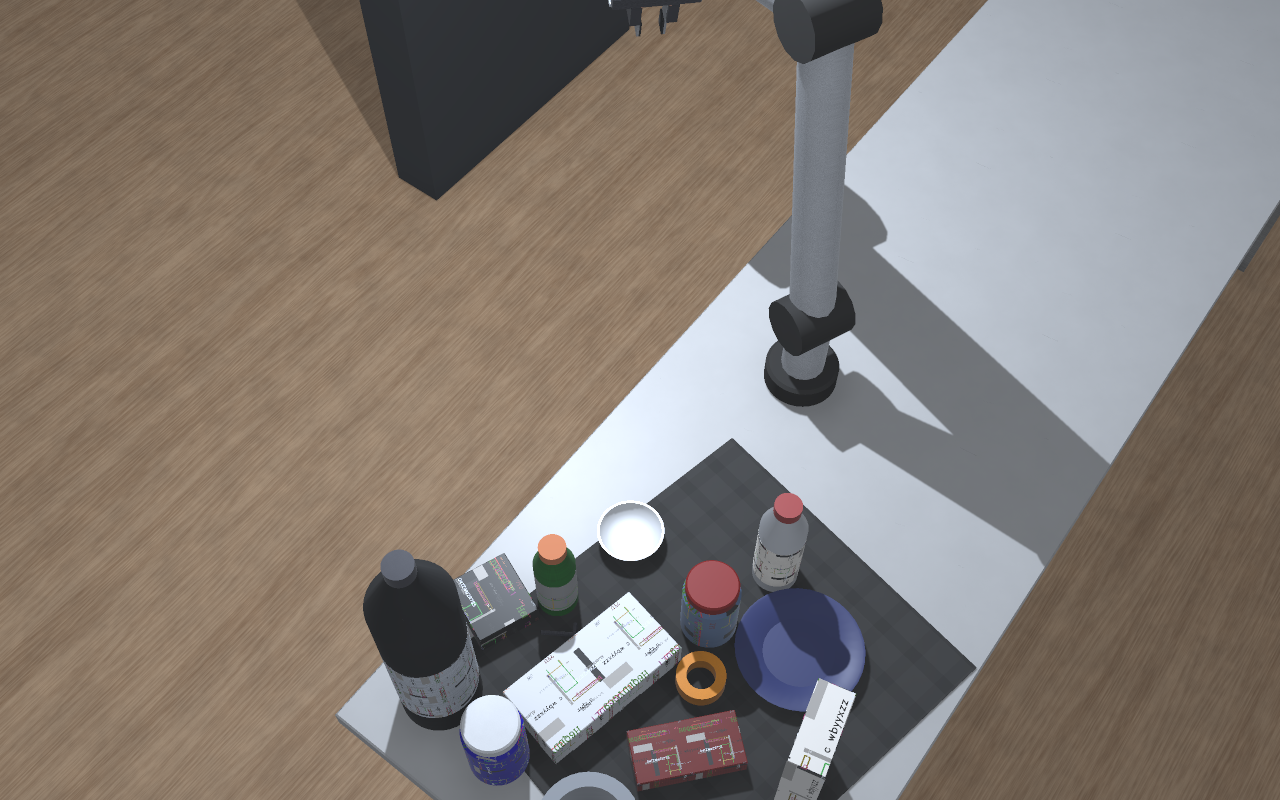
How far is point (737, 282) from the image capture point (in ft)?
5.533

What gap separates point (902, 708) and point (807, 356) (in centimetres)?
42.0

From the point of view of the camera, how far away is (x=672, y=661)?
1.373 meters

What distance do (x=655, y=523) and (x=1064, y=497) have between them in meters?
0.489

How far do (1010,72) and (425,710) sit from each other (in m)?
1.275

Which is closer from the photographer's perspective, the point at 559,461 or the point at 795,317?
the point at 795,317

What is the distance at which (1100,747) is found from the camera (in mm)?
2032

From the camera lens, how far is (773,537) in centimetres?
134.5

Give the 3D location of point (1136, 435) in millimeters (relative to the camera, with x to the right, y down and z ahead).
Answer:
(919, 66, 2353)

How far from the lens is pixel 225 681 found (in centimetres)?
208.6

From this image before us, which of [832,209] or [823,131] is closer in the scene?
[823,131]

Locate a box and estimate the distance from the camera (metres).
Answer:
[593, 676], 1.344 metres

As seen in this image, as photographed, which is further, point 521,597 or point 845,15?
point 521,597

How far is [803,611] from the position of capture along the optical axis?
1.419 metres

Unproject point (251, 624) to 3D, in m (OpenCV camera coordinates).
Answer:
(-0.654, 0.378, 2.140)

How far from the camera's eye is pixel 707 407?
5.178 feet

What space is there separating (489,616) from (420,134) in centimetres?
137.2

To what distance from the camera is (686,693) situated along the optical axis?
1355 mm
